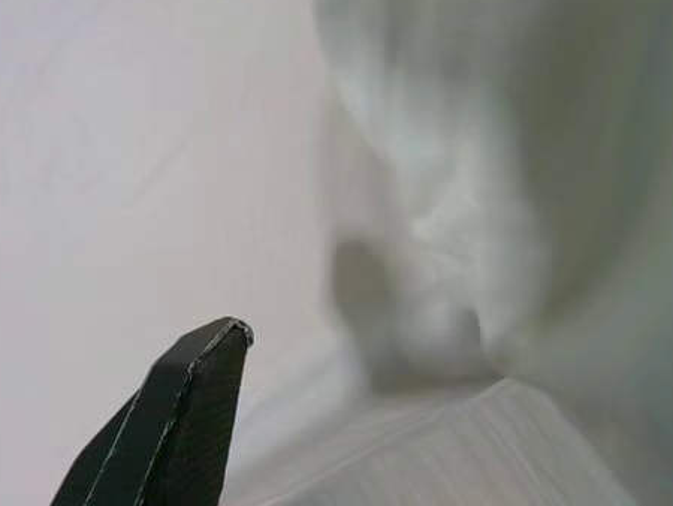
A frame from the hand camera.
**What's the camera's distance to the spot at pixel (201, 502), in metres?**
0.082m

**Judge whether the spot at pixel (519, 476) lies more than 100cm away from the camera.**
nope

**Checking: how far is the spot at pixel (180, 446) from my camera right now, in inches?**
3.0in

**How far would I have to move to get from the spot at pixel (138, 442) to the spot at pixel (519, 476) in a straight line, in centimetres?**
68.5cm

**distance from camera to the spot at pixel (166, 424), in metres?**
0.076m

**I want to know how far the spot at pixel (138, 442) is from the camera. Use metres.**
0.075m

